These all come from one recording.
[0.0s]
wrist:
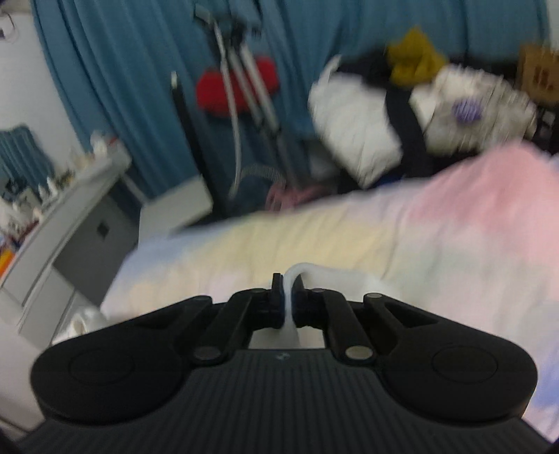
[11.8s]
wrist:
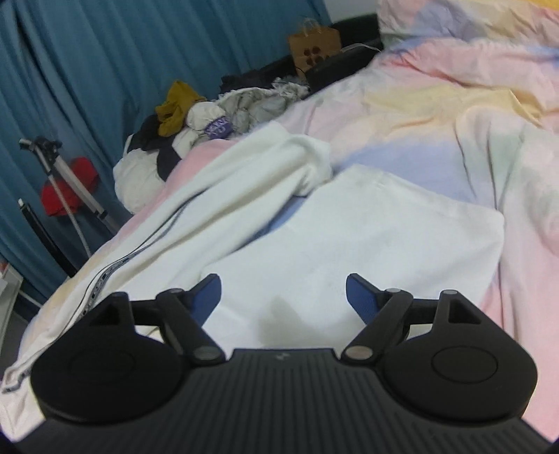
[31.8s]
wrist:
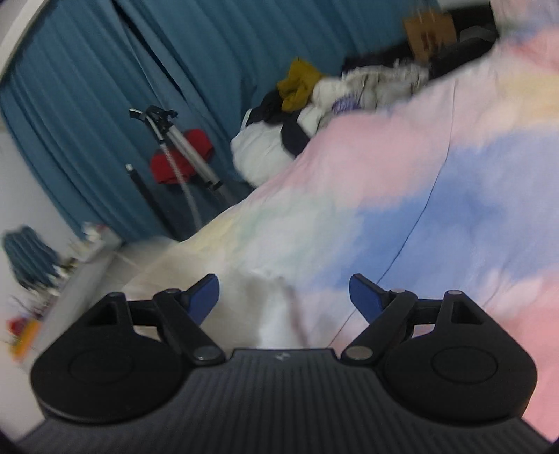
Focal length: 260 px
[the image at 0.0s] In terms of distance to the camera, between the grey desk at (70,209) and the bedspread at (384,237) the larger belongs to the grey desk.
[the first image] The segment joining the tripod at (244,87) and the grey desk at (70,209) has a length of 1.04 meters.
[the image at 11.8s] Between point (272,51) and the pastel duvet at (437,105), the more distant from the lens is point (272,51).
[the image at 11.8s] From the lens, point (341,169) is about 0.38 meters away.
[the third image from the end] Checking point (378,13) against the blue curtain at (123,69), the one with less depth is point (378,13).
